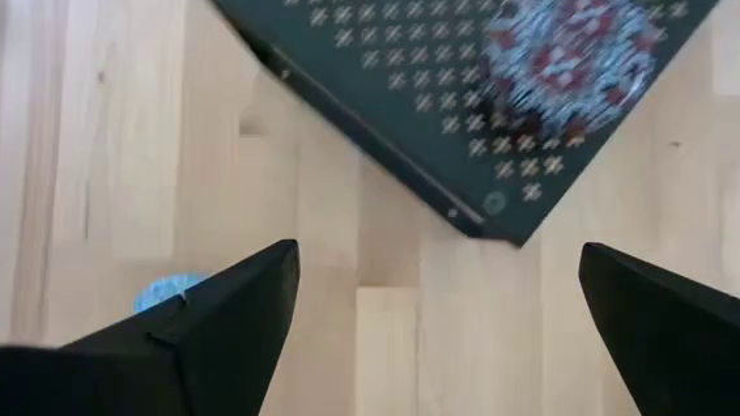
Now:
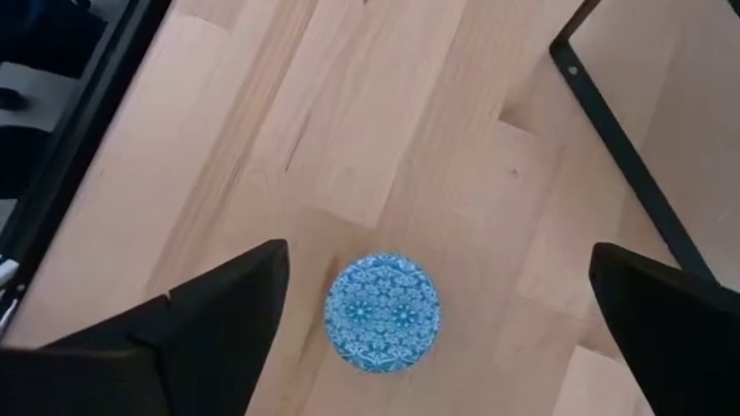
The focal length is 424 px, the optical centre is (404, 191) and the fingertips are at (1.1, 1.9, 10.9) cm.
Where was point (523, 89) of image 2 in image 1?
[251, 105]
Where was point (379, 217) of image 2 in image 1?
[173, 248]
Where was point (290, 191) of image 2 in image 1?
[95, 254]
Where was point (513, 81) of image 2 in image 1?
[241, 101]
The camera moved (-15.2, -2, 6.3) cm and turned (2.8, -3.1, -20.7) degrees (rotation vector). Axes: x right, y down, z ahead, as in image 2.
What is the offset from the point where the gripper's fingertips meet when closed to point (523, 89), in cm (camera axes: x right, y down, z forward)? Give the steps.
In image 1: (251, 105)
Lens distortion: small
Corrected for the turn = (251, 105) rotated by (-2.8, 3.1, 20.7) degrees = (313, 84)
Disparity in x = 313 - 523 = -210 px
Pixels from centre = 313 - 404 = -91 px
Depth = (focal length * move right - pixels from centre * move ahead) / disparity = (424 * (-15.2) - (-91) * 6.3) / (-210) = (-6444.8 - (-573.3)) / (-210) = -5871.5 / (-210) = 28.0 cm
Right of the camera = (x - centre x) * depth / focal length = (523 - 404) * 28.0 / 424 = 7.9 cm
Down from the camera = (y - centre y) * depth / focal length = (89 - 191) * 28.0 / 424 = -6.7 cm
From the fingertips = (right, down, depth) - fingertips = (7.9, -6.7, 28.0) - (1.1, 1.9, 10.9) = (6.8, -8.6, 17.1) cm
Between the fingers? no
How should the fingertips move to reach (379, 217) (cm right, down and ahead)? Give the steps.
In image 1: (173, 248)
Lens distortion: small
Corrected for the turn = (173, 248) rotated by (-2.8, 3.1, 20.7) degrees = (192, 187)
Disparity in x = 192 - 379 = -187 px
Pixels from centre = 192 - 404 = -212 px
Depth = (focal length * move right - pixels from centre * move ahead) / disparity = (424 * (-15.2) - (-212) * 6.3) / (-187) = (-6444.8 - (-1335.6)) / (-187) = -5109.2 / (-187) = 27.3 cm
Right of the camera = (x - centre x) * depth / focal length = (379 - 404) * 27.3 / 424 = -1.6 cm
Down from the camera = (y - centre y) * depth / focal length = (217 - 191) * 27.3 / 424 = 1.7 cm
From the fingertips = (right, down, depth) - fingertips = (-1.6, 1.7, 27.3) - (1.1, 1.9, 10.9) = (-2.7, -0.2, 16.4) cm
Between the fingers? no
